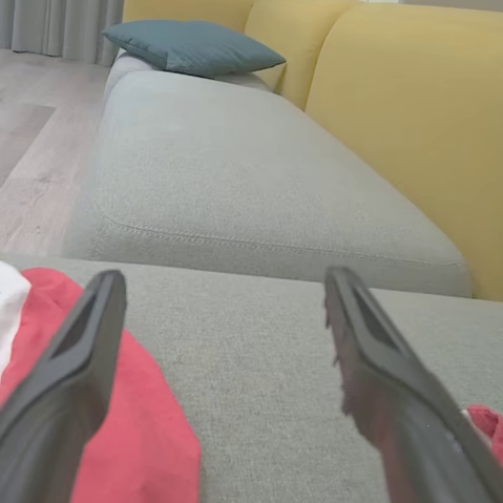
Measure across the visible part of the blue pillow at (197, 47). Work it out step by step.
True size ≈ 65.1 cm
Edge pixels: (103, 33), (284, 61)
Size in pixels = √((284 − 103)² + (61 − 33)²) = 183 px
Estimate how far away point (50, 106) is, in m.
2.324
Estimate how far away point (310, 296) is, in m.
0.470
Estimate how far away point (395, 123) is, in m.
1.077
